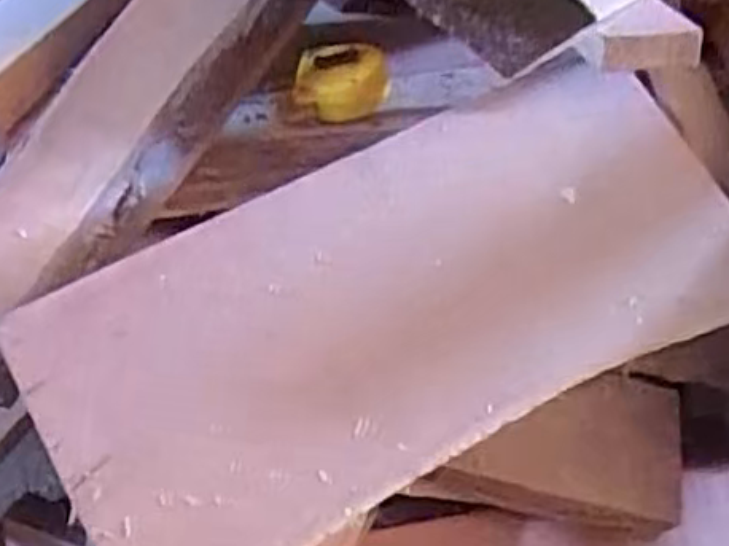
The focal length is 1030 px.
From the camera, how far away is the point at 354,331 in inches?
26.53

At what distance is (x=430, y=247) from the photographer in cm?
69.7

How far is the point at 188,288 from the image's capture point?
65.8cm

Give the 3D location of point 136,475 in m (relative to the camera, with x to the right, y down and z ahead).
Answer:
(-0.136, 0.120, 0.606)

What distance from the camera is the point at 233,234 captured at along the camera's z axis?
0.67 meters

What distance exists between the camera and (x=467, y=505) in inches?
31.45

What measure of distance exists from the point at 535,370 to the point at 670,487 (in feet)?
0.54

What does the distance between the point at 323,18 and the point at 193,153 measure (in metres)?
0.16

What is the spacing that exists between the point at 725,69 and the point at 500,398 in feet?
1.87

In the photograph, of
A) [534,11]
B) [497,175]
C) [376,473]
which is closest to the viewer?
[534,11]

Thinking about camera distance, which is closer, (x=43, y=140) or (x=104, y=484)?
(x=104, y=484)

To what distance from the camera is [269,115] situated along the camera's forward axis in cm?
85.6

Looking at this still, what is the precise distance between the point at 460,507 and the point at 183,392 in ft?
0.88

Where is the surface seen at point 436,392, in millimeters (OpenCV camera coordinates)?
(46, 76, 660)

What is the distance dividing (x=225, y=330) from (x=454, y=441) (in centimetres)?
16.1

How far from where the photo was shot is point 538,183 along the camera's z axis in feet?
2.42

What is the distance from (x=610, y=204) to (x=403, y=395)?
21.9 cm

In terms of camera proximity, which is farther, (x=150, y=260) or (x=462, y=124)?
(x=462, y=124)

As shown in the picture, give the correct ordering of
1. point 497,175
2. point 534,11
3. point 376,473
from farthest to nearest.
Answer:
point 497,175, point 376,473, point 534,11

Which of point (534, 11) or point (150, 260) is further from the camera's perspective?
point (150, 260)

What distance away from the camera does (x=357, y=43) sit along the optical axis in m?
0.87

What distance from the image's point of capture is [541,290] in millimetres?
708

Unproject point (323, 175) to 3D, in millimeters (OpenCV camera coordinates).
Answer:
(-28, -66, 703)
